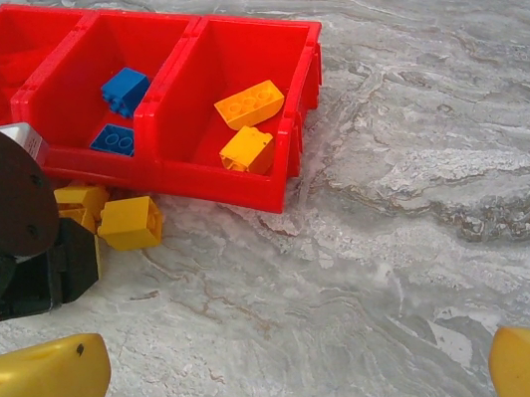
### So how far is the red tray seen at (65, 53) from the blue brick seen at (116, 138)?
(A) 15.0 cm
(B) 9.1 cm
B

### Need the yellow lego seen at (257, 103)'s length.
(A) 6.4 cm
(B) 28.2 cm
(C) 10.5 cm
(D) 17.2 cm
A

### How far away from the viewer does the red tray seen at (65, 53) sit?
(A) 18.2 cm
(B) 36.4 cm
(C) 145.3 cm
(D) 72.8 cm
B

### So how far away from us is the yellow lego seen at (257, 103) in this picture?
(A) 38.9 cm
(B) 58.2 cm
A

